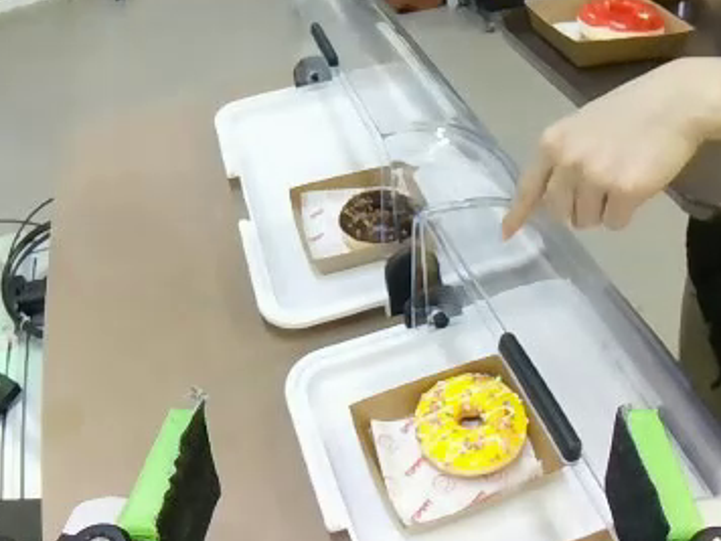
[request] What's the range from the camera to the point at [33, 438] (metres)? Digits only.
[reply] 0.843
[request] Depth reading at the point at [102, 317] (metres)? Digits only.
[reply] 0.777
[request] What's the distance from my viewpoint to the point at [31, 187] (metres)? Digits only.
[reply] 2.536
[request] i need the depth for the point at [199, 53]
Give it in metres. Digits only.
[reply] 3.144
